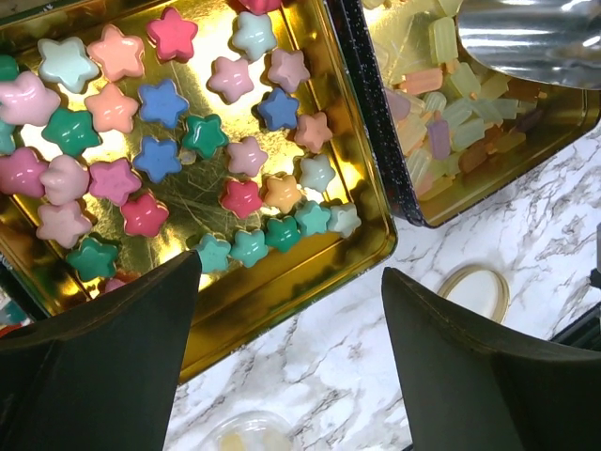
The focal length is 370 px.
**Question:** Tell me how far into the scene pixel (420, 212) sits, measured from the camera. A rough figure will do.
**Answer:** I'd say 20 centimeters.

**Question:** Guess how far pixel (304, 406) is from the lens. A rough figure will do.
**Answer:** Pixel (304, 406) sits about 29 centimeters away.

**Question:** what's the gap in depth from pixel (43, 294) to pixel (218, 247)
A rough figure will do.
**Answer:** Pixel (218, 247) is 5 centimeters farther back.

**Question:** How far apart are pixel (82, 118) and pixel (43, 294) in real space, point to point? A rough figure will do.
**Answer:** Straight line: 8 centimeters.

